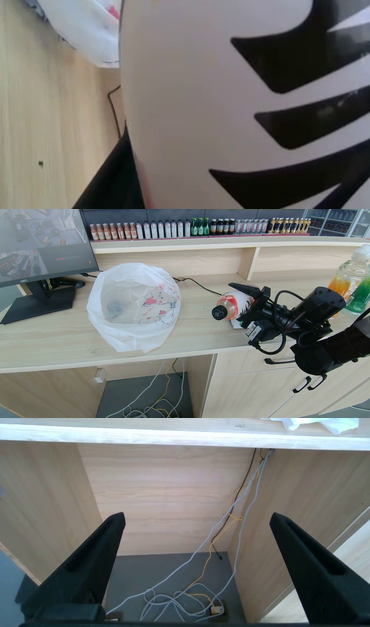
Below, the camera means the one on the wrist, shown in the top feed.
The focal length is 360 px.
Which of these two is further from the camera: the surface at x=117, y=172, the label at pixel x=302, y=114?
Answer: The surface at x=117, y=172 is deeper.
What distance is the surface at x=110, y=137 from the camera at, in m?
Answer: About 0.430 m from the camera.
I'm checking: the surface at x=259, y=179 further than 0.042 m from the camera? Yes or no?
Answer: yes
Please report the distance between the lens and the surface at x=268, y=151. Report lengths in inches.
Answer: I'd say 2.4 in.
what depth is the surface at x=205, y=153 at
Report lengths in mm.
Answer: Looks like 63 mm.
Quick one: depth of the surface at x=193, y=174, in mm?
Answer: Somewhere near 66 mm.
